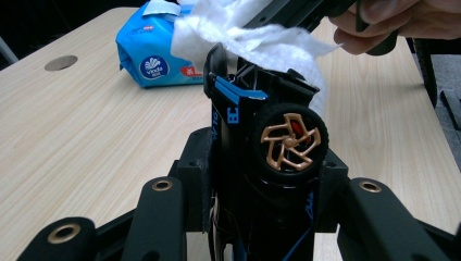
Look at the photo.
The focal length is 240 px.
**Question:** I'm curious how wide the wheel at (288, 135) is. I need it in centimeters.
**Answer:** Roughly 2.4 cm.

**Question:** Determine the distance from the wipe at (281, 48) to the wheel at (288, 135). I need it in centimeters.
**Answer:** Roughly 3.1 cm.

